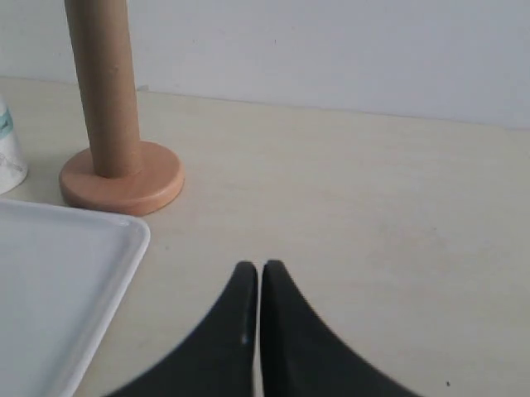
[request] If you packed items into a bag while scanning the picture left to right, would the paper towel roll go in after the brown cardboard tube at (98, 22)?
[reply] no
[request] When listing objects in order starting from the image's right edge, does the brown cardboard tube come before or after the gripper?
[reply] after
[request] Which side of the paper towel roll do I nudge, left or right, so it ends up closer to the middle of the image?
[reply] left
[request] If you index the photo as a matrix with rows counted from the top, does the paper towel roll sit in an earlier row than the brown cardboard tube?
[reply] no
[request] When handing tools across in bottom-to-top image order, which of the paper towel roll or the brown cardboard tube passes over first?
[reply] the paper towel roll
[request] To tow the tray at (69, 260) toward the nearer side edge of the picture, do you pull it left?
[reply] yes
